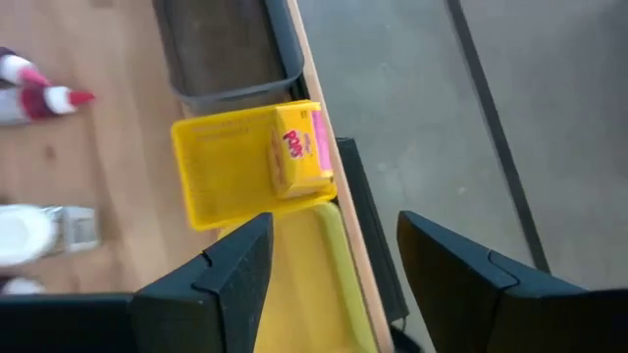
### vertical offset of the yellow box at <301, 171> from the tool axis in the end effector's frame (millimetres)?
In gripper coordinates, the vertical correction needed to align with the yellow box at <301, 171> is 36 millimetres down.

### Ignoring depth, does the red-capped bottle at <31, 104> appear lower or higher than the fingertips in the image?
The red-capped bottle at <31, 104> is higher in the image.

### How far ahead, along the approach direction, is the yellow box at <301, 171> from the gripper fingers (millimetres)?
The approach depth from the fingertips to the yellow box at <301, 171> is about 154 millimetres.

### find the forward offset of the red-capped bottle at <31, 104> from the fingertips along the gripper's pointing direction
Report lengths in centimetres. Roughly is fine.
Looking down the gripper's axis, the fingertips are behind the red-capped bottle at <31, 104> by 22 centimetres.

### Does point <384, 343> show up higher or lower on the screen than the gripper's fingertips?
Point <384, 343> is lower in the frame.

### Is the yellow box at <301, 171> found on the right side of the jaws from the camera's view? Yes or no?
No

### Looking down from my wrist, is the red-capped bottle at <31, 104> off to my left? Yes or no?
Yes

